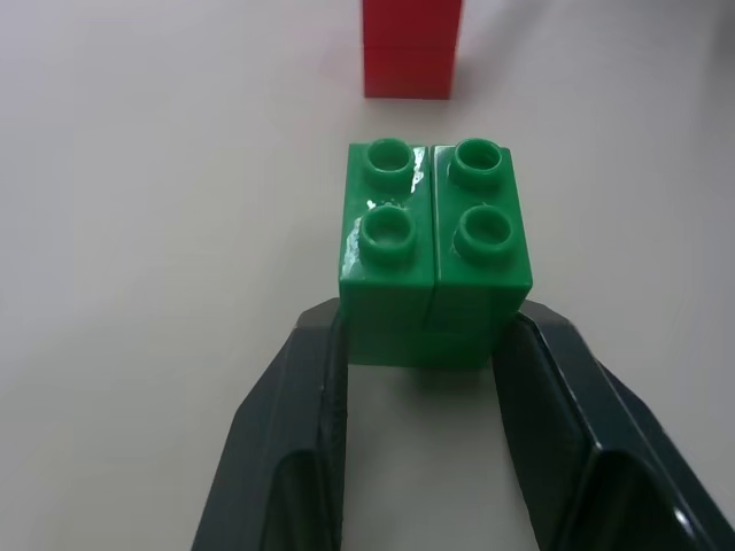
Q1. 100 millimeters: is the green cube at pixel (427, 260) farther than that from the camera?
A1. no

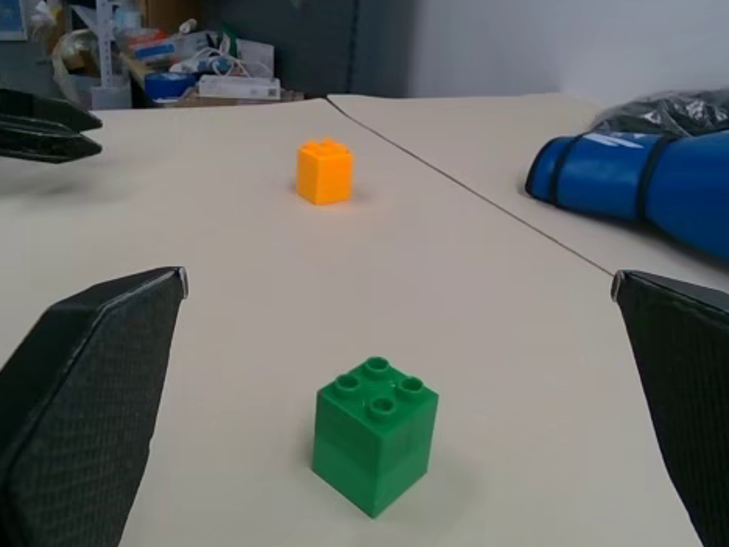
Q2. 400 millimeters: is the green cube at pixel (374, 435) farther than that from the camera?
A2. no

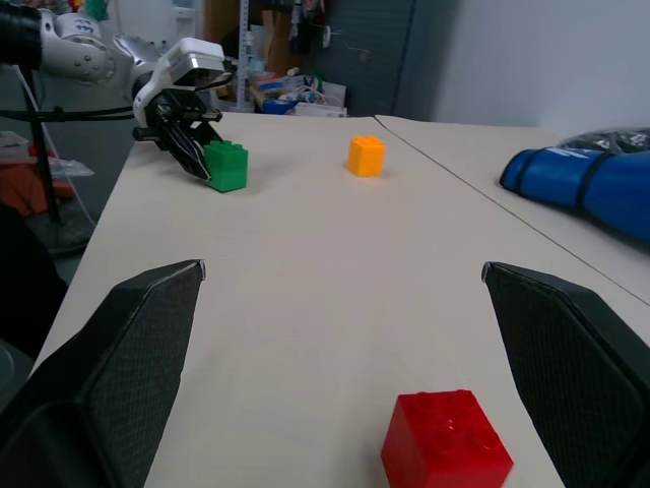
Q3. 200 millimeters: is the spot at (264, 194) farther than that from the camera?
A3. yes

